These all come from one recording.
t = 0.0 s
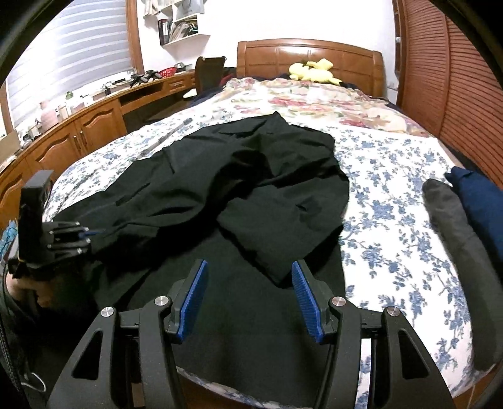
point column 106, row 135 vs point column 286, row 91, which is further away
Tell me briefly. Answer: The farther one is point column 286, row 91.
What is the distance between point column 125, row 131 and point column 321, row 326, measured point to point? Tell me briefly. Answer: Around 1.475m.
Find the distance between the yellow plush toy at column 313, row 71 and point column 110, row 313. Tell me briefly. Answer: I'd say 1.824m.
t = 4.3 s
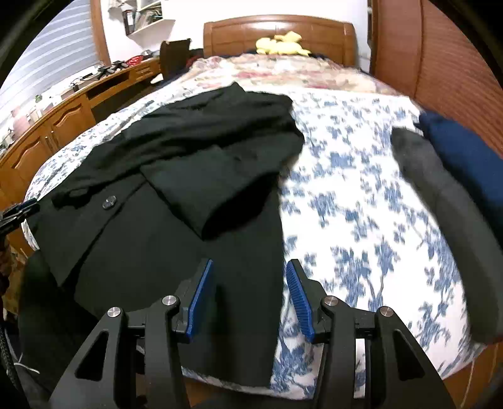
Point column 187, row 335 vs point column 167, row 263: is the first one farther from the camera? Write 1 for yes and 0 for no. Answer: 0
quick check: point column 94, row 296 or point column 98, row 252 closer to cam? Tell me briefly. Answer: The nearer one is point column 94, row 296.
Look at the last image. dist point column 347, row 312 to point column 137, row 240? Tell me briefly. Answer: About 0.169m, straight-line.
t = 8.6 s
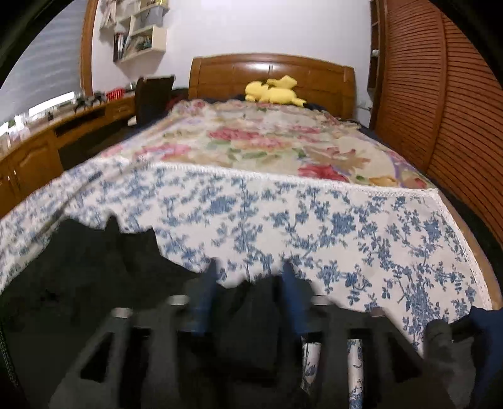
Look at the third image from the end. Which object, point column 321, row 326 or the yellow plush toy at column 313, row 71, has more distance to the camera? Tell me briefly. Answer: I think the yellow plush toy at column 313, row 71.
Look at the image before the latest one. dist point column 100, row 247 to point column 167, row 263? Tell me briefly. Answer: I get 0.080m.
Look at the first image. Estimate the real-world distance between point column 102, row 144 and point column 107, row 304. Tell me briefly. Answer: Estimated: 1.184m.
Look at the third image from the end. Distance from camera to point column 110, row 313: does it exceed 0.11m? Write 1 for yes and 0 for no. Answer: 0
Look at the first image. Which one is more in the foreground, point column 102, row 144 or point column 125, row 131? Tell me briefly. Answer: It looks like point column 102, row 144 is nearer.
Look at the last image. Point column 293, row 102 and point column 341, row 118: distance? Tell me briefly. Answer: Looks like 0.418m.
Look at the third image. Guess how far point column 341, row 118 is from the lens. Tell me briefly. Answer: Point column 341, row 118 sits about 1.313m away.
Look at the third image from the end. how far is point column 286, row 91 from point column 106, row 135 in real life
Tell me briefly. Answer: Best guess: 1.279m.
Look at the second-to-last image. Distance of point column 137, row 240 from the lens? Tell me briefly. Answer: Roughly 0.158m from the viewpoint.
